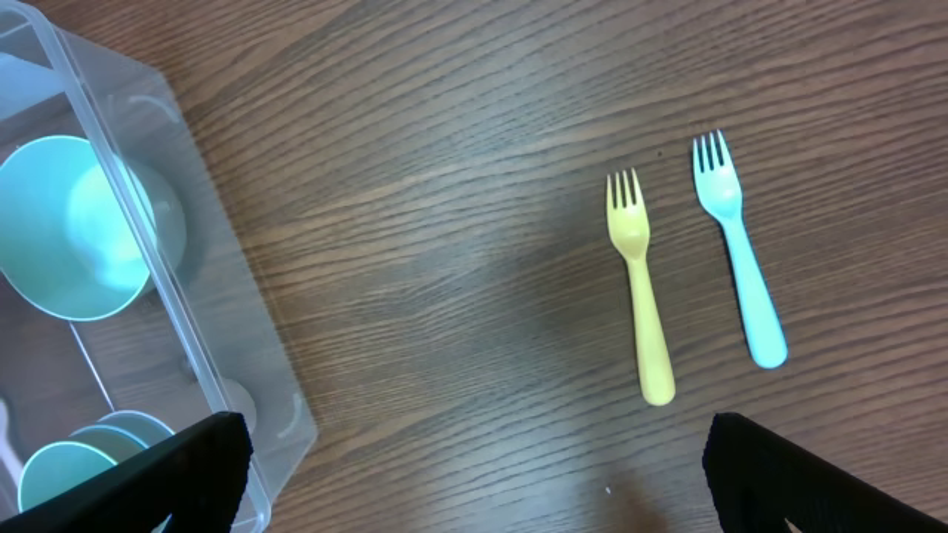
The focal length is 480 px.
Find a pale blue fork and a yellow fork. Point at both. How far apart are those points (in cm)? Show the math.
Pale blue fork: at (716, 175), depth ≈ 29.7 cm
Yellow fork: at (627, 216), depth ≈ 30.9 cm
Gap in the image plane ≈ 5.7 cm
Depth gap = 30.9 − 29.7 = 1.2 cm
Total distance = √(gap in the image plane² + depth gap²) = √(5.7² + 1.2²) = 5.8 cm
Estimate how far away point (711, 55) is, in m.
0.29
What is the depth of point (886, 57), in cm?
28.3
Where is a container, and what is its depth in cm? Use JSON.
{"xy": [193, 339], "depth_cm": 25.7}
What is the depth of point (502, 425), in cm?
34.8
